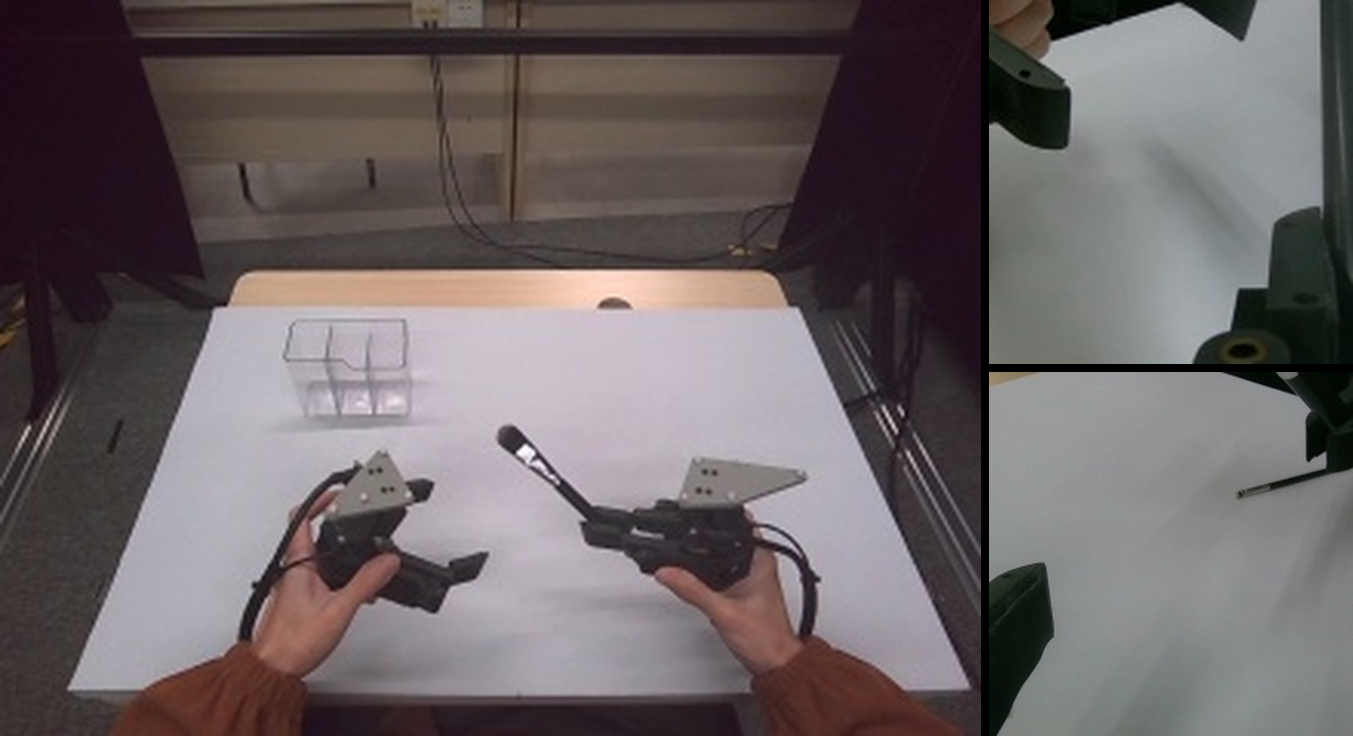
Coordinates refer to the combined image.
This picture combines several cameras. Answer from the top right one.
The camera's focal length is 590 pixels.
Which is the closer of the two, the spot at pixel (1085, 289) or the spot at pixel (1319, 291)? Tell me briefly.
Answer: That's the spot at pixel (1319, 291).
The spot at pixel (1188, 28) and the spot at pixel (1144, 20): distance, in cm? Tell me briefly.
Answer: Estimated: 5.5cm.
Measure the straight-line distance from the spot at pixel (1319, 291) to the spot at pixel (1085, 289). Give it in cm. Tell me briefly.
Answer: Around 20.6cm, point to point.
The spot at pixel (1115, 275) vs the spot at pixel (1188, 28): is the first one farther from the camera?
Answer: No
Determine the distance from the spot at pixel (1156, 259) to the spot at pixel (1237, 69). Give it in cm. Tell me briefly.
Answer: About 17.6cm.
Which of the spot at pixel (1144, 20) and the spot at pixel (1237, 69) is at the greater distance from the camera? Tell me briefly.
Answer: The spot at pixel (1144, 20) lies farther out.
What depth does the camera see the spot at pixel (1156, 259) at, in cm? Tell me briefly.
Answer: The spot at pixel (1156, 259) sits about 27.1cm away.
